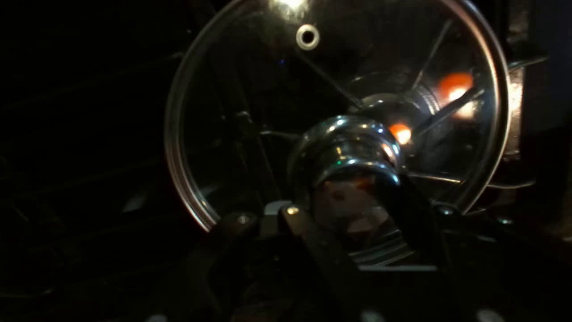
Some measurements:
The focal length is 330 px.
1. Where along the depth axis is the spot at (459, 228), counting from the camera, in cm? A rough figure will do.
approximately 11cm
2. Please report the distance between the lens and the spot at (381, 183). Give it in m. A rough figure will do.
approximately 0.15m
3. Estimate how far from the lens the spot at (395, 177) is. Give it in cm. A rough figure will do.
approximately 15cm
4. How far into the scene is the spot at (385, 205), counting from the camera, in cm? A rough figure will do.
approximately 16cm
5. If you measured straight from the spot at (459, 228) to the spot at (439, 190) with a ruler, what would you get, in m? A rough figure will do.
approximately 0.11m
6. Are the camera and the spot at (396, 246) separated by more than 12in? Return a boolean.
false
